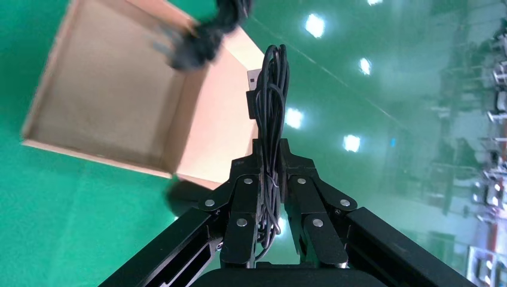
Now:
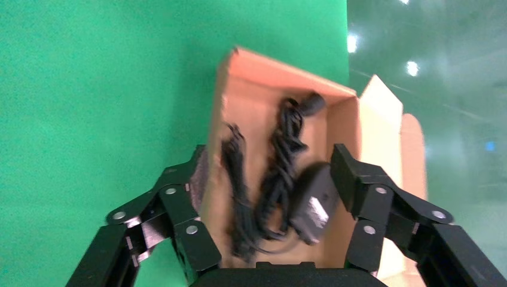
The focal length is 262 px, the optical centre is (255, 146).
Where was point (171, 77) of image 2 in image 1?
out of view
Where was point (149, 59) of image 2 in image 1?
out of view
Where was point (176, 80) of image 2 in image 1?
out of view
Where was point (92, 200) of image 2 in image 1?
out of view
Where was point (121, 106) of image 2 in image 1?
out of view
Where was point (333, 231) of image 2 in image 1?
[173, 138]
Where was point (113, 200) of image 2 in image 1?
out of view
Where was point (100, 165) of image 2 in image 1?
out of view
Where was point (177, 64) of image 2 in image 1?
out of view
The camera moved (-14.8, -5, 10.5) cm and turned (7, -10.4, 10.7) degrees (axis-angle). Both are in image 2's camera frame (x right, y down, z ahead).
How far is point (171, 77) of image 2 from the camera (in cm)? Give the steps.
Same point in image 1: out of view, so can't triangulate
Estimated depth ≈ 27.6 cm
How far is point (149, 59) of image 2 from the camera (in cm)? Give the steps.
Same point in image 1: out of view, so can't triangulate
Estimated depth ≈ 26.8 cm
